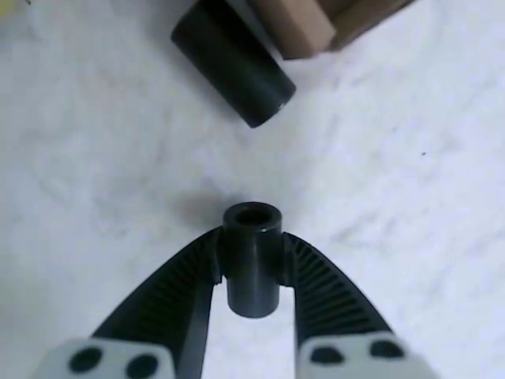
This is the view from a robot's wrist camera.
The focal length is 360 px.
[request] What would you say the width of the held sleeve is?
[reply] 19 mm
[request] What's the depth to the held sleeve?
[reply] 107 mm
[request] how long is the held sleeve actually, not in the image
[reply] 37 mm
